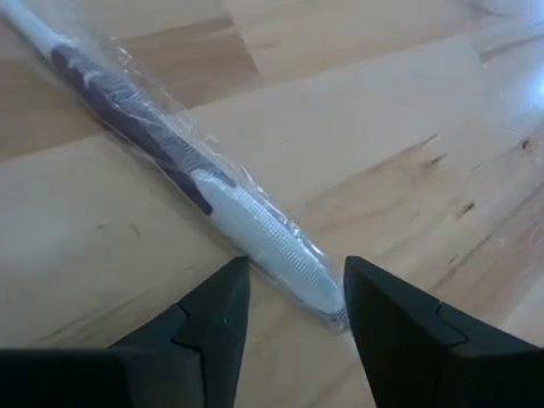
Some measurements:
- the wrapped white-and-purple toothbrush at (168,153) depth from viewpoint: 0.098 metres
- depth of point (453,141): 0.158 metres
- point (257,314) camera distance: 0.100 metres
